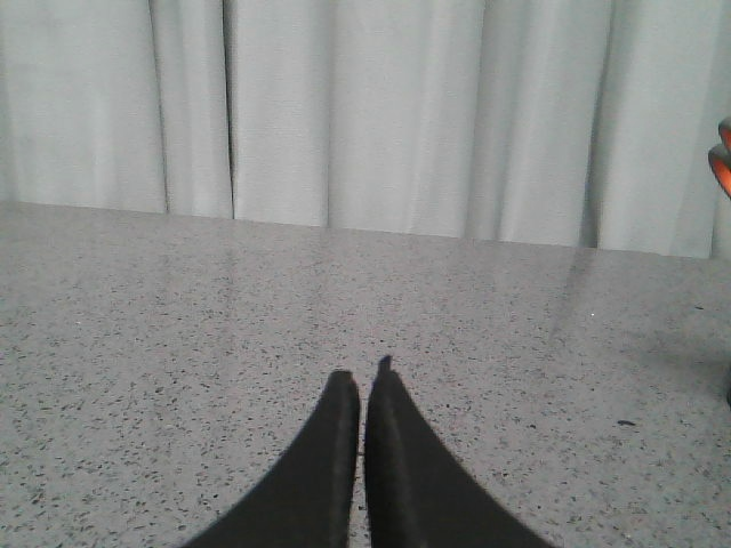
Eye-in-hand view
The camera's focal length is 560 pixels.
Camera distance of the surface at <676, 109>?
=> 59.1 cm
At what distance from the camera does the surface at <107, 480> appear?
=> 24.0 cm
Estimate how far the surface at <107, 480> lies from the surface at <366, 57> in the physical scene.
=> 47.2 cm
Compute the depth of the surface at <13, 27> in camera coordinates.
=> 54.9 cm
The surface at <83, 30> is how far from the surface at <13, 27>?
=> 7.6 cm
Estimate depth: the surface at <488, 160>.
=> 62.7 cm
